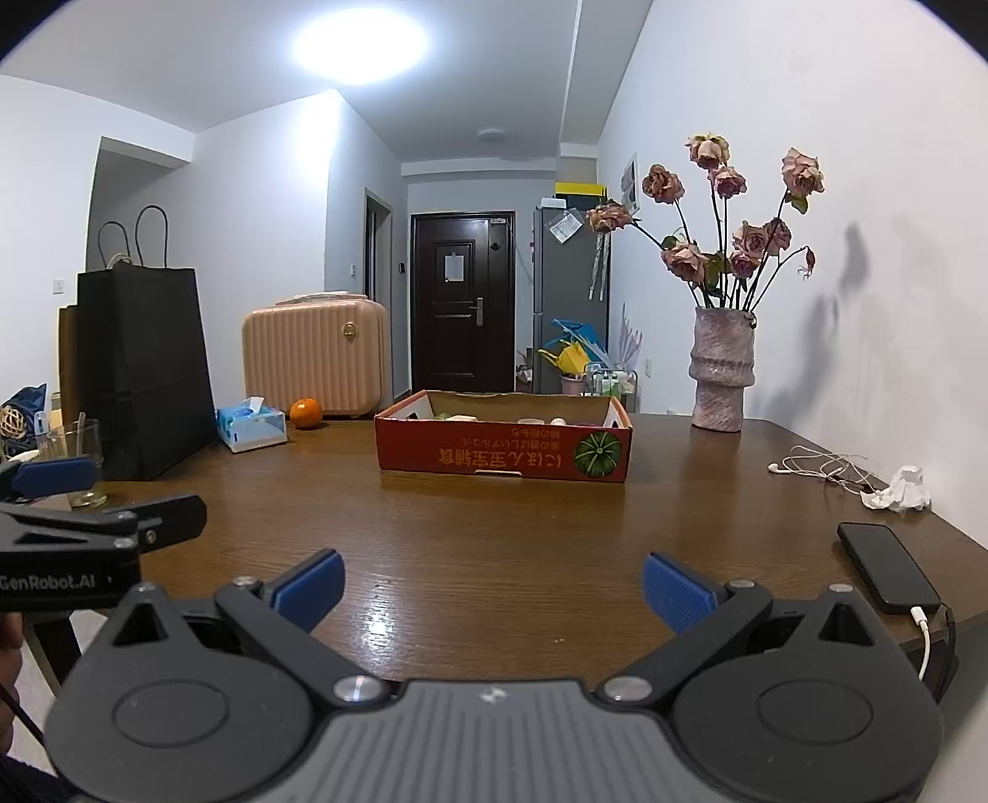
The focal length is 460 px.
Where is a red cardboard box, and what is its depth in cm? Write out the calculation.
Location: (591, 447)
Edge pixels: (375, 430), (630, 440)
Size in pixels = sqrt((630 - 375)^2 + (440 - 430)^2) = 255 px
Physical size ≈ 32.4 cm
Distance = focal length * physical size / size in pixels = 460 * 32.4 / 255 = 58.4 cm
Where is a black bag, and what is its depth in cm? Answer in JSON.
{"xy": [142, 346], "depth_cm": 51.8}
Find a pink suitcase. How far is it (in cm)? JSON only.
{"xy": [324, 346], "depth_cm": 84.6}
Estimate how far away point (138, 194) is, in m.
2.656
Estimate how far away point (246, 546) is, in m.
0.385
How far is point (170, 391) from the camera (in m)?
0.600
